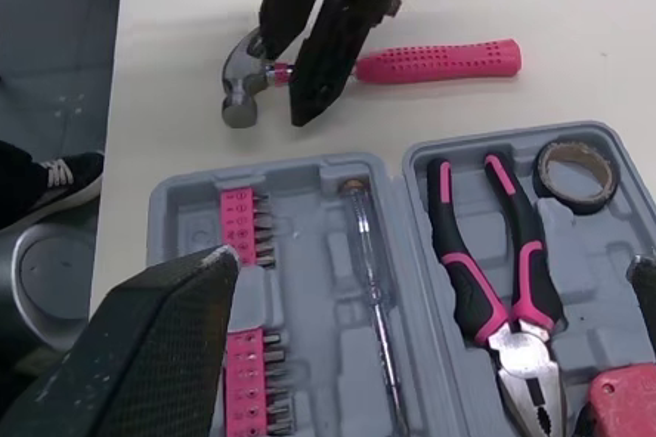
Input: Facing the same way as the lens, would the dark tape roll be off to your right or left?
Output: Right
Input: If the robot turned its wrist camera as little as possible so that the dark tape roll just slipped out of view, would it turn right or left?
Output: Left
